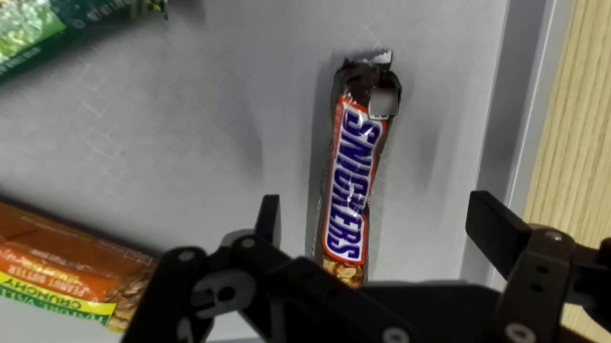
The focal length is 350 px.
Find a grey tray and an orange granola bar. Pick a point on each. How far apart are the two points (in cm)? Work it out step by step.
Grey tray: pixel (143, 143), depth: about 17.5 cm
Orange granola bar: pixel (57, 271), depth: about 16.6 cm
Gap in the image plane: about 7.2 cm
Depth gap = 17.5 - 16.6 = 0.9 cm
Distance = sqrt(gap in the image plane^2 + depth gap^2) = sqrt(7.2^2 + 0.9^2) = 7.3 cm
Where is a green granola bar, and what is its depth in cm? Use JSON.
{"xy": [28, 38], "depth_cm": 13.1}
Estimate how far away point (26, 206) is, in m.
0.18
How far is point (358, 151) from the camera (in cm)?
15.4
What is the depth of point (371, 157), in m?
0.16
